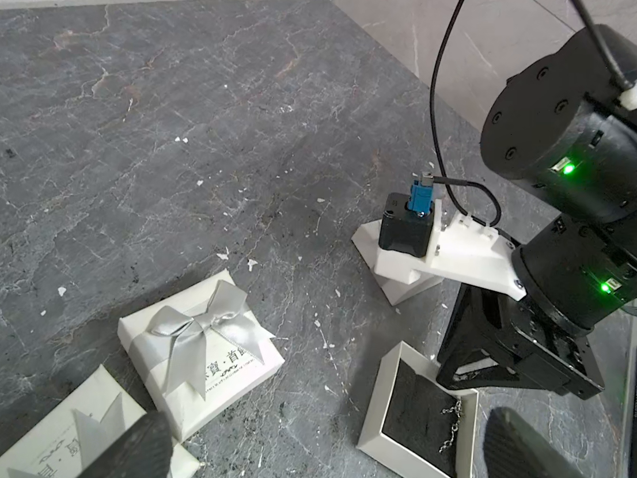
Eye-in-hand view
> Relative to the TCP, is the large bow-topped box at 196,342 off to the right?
No
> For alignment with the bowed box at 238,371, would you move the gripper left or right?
Left, no doubt.
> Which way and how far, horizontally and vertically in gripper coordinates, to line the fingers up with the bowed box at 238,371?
The in-plane displacement from the gripper axis to the bowed box at 238,371 amounts to 5.5 centimetres left and 9.8 centimetres down.
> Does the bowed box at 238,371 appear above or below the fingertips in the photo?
In the photo, the bowed box at 238,371 is above the fingertips.
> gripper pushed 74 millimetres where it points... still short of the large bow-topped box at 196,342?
Yes
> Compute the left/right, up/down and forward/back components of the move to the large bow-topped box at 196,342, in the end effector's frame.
Shift 7.8 centimetres left, 7.9 centimetres down and 11.3 centimetres forward.
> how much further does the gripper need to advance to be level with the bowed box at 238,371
11.0 centimetres in the pointing direction.
